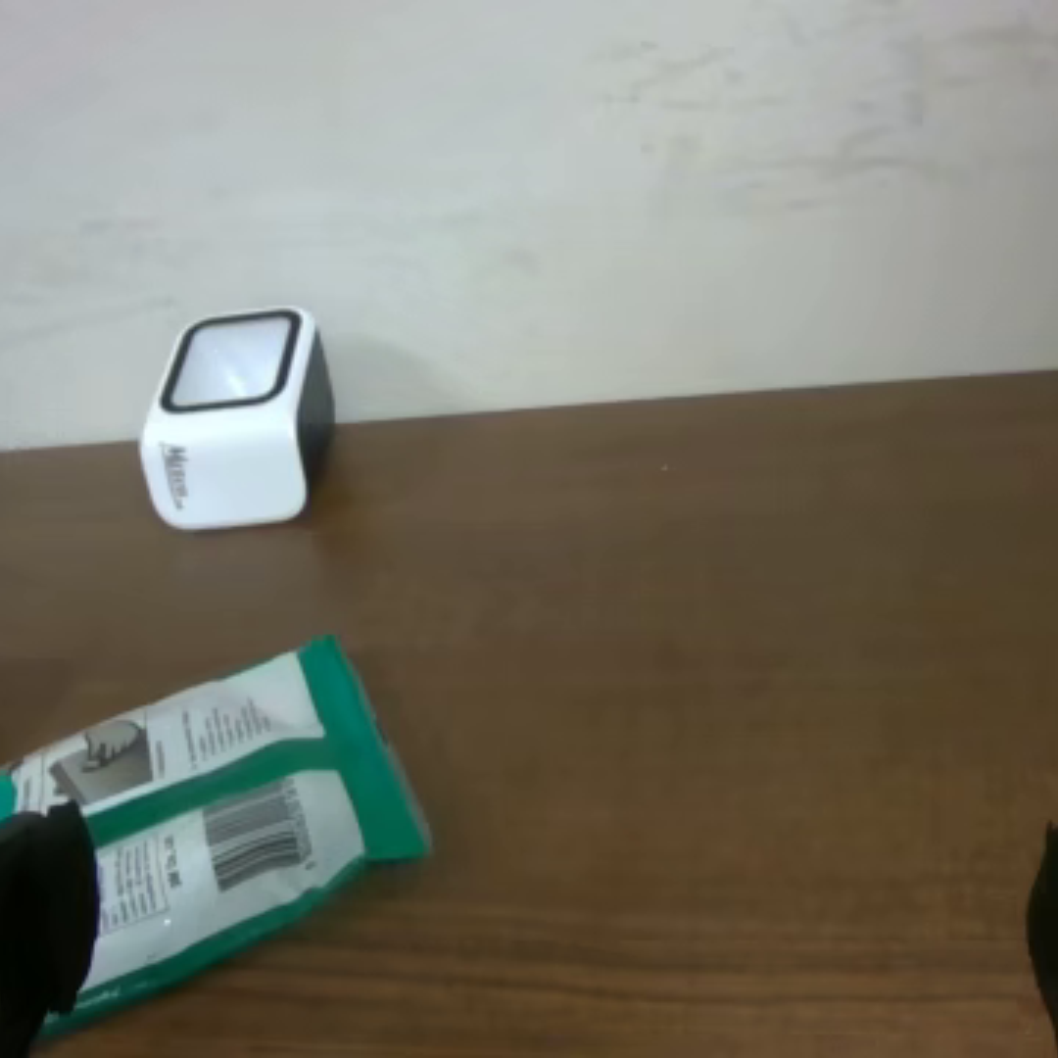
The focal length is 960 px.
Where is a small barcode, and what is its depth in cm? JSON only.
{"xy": [257, 836], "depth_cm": 31.1}
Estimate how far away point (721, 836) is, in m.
0.31
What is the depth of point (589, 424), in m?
0.60
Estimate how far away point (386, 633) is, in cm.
43.1
